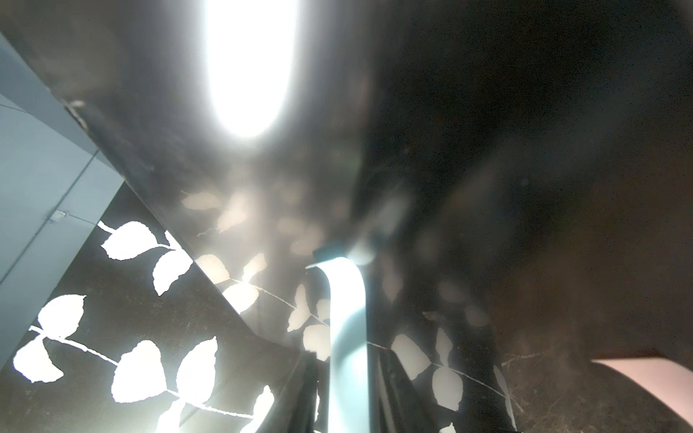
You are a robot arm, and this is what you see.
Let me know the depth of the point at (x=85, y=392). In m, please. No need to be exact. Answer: 0.43 m
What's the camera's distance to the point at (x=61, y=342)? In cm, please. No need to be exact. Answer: 45 cm
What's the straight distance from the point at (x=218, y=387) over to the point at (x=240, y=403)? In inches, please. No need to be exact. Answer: 2 in
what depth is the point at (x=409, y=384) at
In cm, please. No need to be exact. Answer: 7 cm
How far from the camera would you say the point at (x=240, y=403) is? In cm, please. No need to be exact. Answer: 45 cm
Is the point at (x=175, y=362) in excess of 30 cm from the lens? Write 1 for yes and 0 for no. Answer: 1
